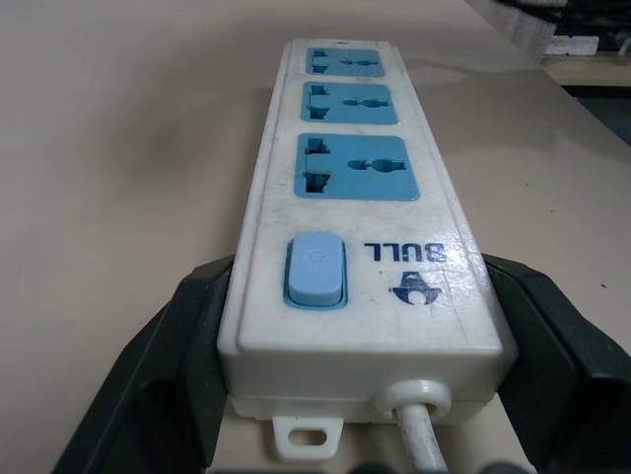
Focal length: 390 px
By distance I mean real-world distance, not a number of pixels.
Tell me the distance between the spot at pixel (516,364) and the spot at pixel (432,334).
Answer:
1.7 cm
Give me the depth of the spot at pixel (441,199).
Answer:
10.1 cm
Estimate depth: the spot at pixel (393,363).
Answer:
7.2 cm
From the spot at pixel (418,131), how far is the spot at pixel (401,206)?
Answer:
4.4 cm
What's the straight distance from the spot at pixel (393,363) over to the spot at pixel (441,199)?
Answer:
4.8 cm
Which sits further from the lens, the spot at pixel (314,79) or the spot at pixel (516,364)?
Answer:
the spot at pixel (314,79)
